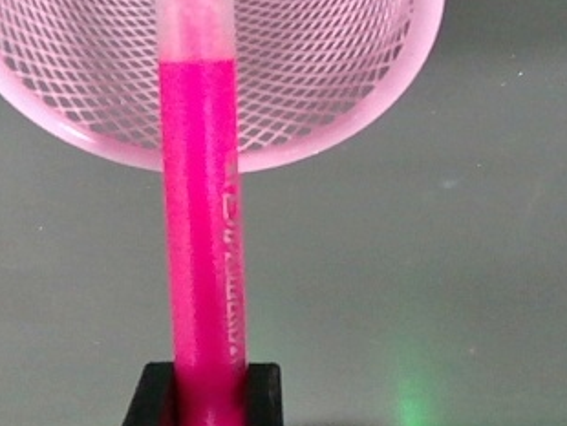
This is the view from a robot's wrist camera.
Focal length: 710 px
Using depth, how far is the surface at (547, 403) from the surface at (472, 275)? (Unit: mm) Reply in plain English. It's about 218 millimetres.
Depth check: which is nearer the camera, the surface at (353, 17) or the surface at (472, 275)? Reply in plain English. Looks like the surface at (353, 17).
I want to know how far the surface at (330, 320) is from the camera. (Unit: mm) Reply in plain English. Looks like 437 millimetres.
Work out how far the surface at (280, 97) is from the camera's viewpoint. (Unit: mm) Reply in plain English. The depth is 167 millimetres.
